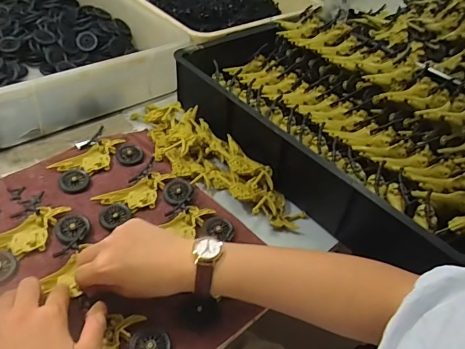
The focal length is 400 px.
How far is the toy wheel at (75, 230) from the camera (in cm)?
45.7
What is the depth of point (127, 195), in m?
0.507
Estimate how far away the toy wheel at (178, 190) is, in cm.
51.3
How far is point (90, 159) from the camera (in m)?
0.548
